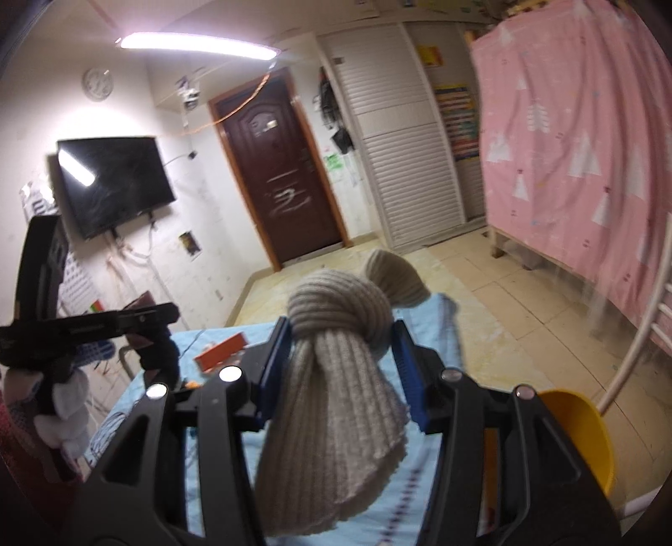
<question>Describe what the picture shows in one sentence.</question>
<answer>In a tiled room with a wall-mounted TV, a dark door and a pink curtain-like cloth, a black gripper holds a knotted beige-grey knit fabric over a blue-covered table, with another gripper visible at the left.</answer>
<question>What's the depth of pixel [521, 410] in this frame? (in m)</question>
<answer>0.05</answer>
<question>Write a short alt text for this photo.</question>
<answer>A robotic gripper holds a knotted, ribbed knit item above a table covered in light blue cloth.</answer>
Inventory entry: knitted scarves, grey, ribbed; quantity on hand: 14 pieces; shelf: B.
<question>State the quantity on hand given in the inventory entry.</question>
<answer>14 pieces</answer>
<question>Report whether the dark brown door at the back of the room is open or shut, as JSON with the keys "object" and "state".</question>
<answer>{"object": "dark brown door", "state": "shut"}</answer>
